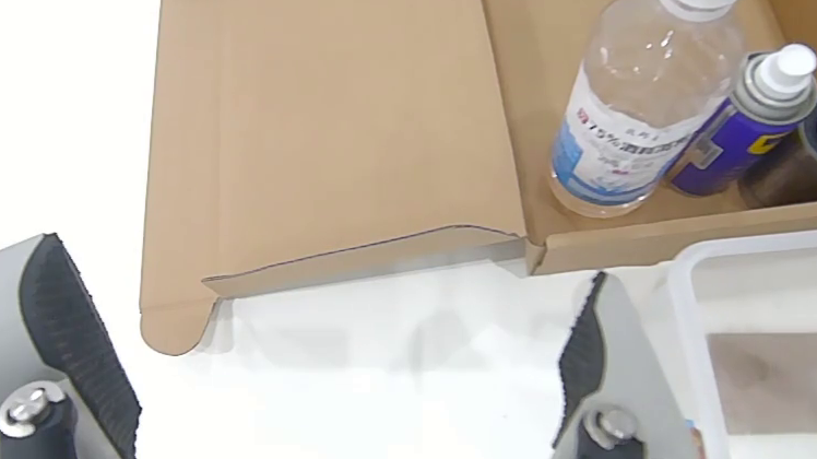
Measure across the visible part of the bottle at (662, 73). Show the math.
True size ≈ 6.4 cm
Opposite edges: (591, 39), (720, 101)
Size in the image = √((720 − 591)² + (101 − 39)²) = 143 px
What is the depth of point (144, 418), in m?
0.37
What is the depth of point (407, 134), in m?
0.33
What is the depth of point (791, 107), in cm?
24.7
